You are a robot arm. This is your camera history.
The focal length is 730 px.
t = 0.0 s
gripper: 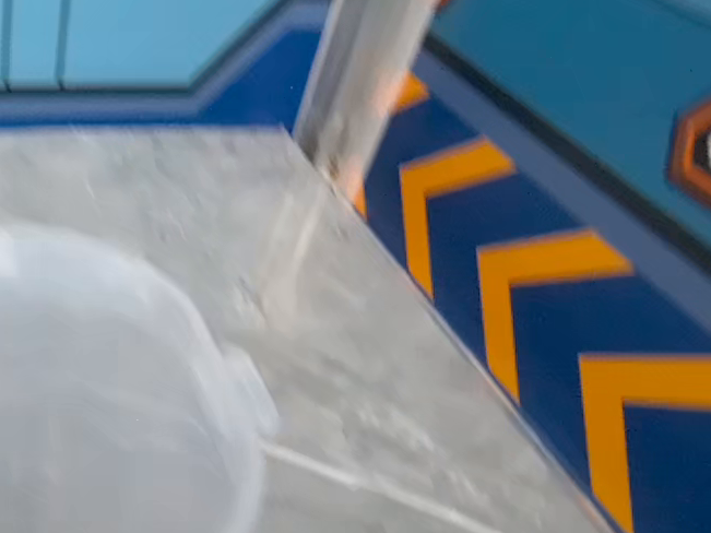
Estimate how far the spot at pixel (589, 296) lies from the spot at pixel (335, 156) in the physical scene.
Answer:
Roughly 197mm in a straight line.
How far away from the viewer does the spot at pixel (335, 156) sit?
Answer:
Roughly 553mm.
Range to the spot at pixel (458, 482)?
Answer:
It's roughly 332mm from the lens.
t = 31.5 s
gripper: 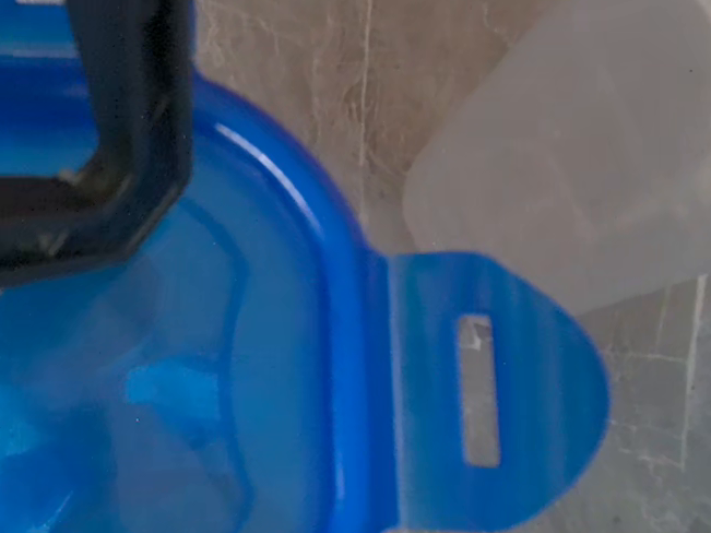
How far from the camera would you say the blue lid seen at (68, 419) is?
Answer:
About 84mm from the camera.
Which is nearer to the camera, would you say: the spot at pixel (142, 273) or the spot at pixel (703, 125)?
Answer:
The nearer one is the spot at pixel (142, 273).
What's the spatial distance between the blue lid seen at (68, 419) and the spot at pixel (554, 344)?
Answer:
Roughly 62mm in a straight line.
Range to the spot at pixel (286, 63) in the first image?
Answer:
540mm or so.
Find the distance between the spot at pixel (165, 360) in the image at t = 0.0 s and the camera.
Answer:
It's 125mm away.
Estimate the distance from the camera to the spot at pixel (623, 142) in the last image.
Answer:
181mm.
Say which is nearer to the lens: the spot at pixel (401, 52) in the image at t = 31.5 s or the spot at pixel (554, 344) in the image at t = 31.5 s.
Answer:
I'd say the spot at pixel (554, 344) in the image at t = 31.5 s.
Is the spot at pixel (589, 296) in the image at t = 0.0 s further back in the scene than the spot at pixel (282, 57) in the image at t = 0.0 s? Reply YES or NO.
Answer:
NO
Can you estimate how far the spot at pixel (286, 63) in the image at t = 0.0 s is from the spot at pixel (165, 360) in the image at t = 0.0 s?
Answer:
Around 440mm, point to point.
